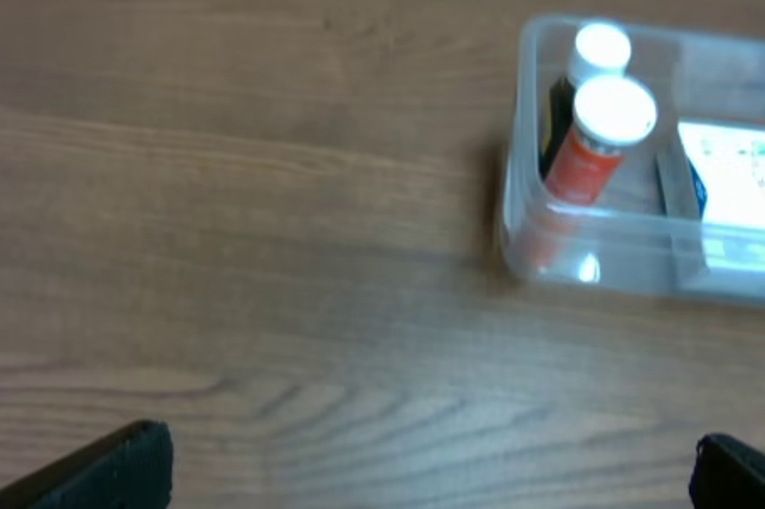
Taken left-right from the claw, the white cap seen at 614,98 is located 7.7 centimeters right.
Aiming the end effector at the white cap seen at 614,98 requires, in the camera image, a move up.
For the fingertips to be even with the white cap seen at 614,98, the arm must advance 16.3 centimeters.
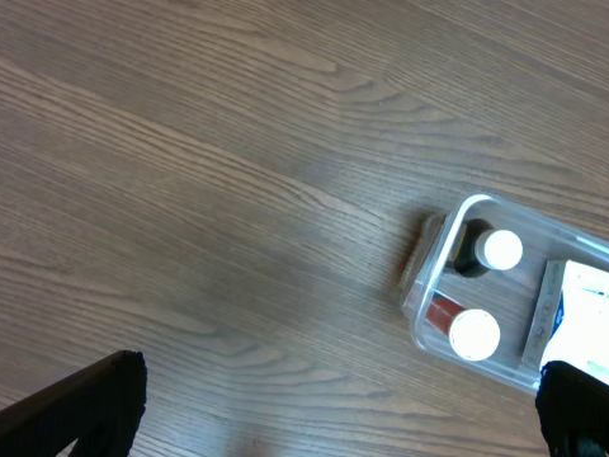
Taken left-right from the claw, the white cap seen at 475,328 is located 9.0 centimeters right.
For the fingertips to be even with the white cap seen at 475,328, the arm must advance 14.6 centimeters.
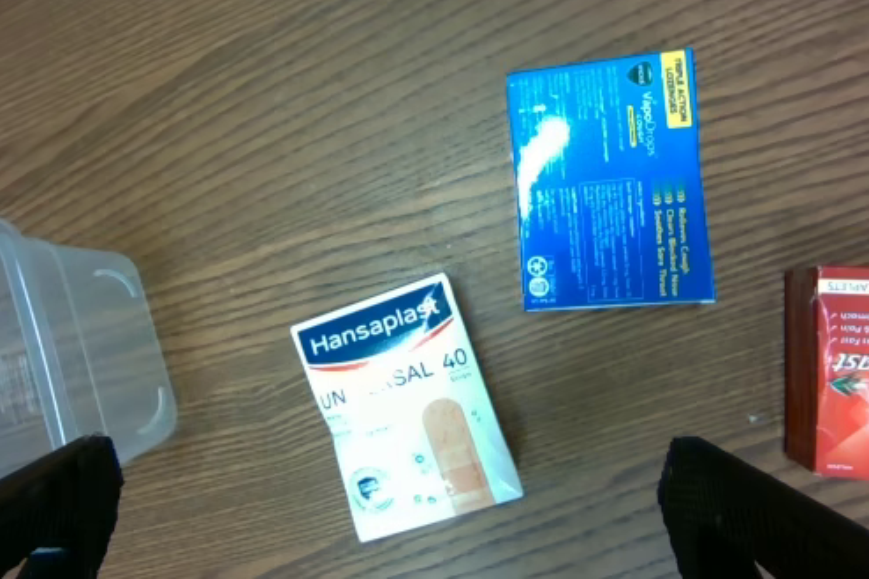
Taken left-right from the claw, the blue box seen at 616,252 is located 10.4 centimeters right.
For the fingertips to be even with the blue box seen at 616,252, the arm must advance 16.2 centimeters.
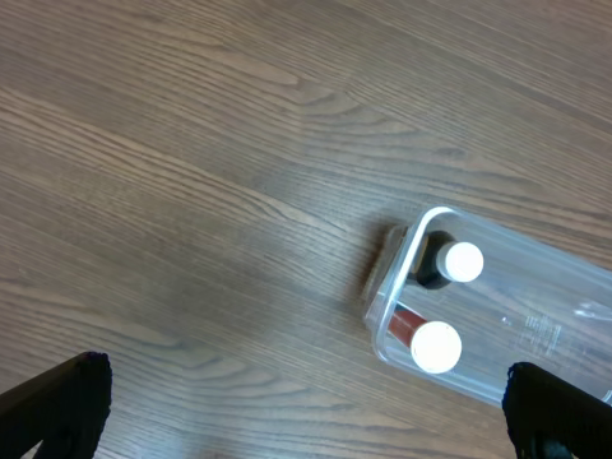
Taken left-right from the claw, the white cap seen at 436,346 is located 8.7 centimeters right.
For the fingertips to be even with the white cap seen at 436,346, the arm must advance 14.3 centimeters.
